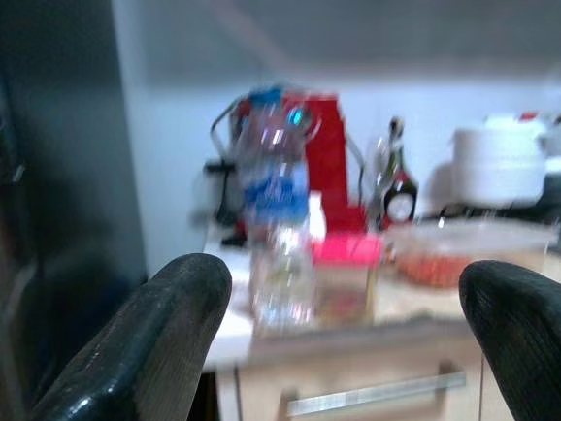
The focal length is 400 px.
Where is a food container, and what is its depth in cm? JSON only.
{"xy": [346, 261], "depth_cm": 36.6}
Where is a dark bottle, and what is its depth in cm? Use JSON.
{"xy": [400, 196], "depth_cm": 88.5}
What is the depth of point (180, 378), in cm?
7.2
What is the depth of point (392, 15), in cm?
92.0
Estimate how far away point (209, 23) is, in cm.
85.5
